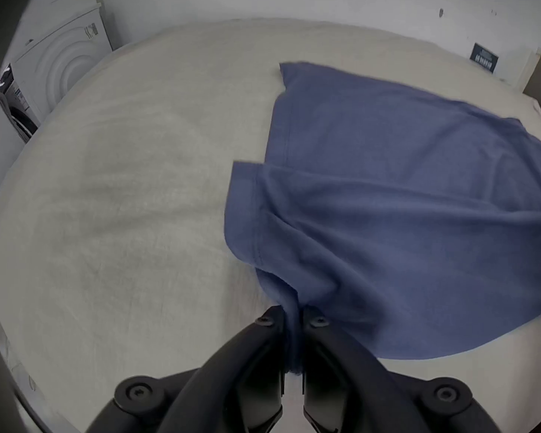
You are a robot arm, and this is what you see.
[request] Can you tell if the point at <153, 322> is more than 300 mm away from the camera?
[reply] No.
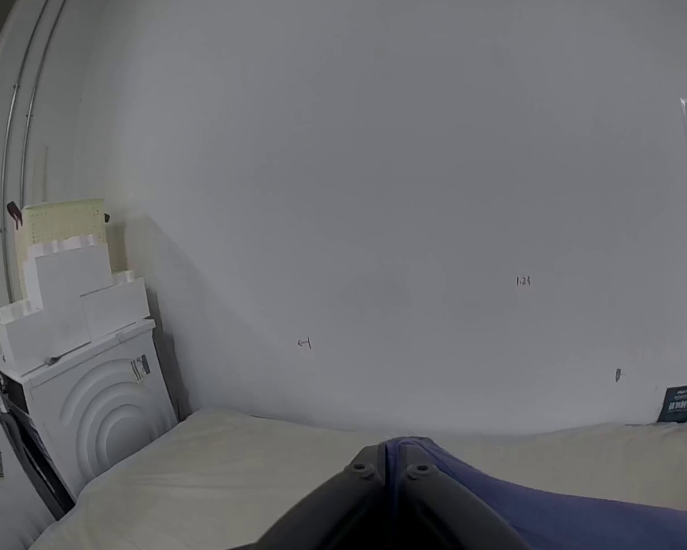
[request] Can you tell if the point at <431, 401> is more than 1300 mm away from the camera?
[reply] No.
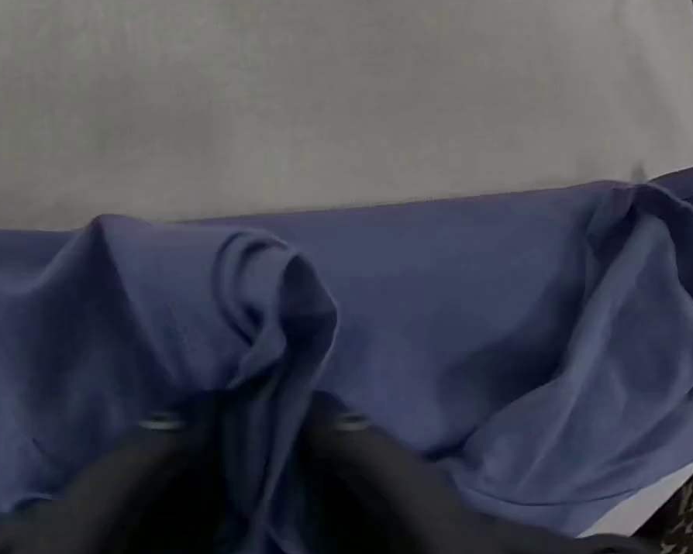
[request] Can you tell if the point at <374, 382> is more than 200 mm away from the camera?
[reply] No.
